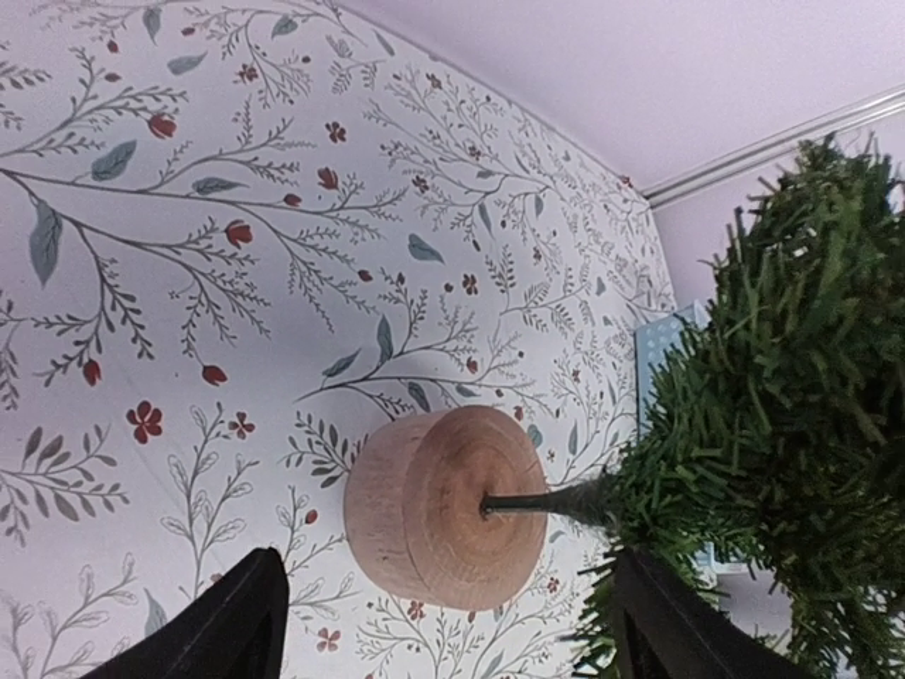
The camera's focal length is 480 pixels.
vertical aim offset for the tree near (x=768, y=459), gripper frame	up 0.4 cm
range to the tree near (x=768, y=459)	11.6 cm
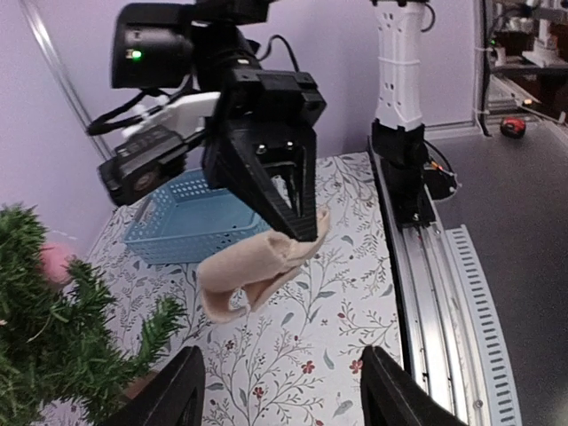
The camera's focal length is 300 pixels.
range to the beige fleece bow-shaped ornament near (x=257, y=265)	16.3 cm
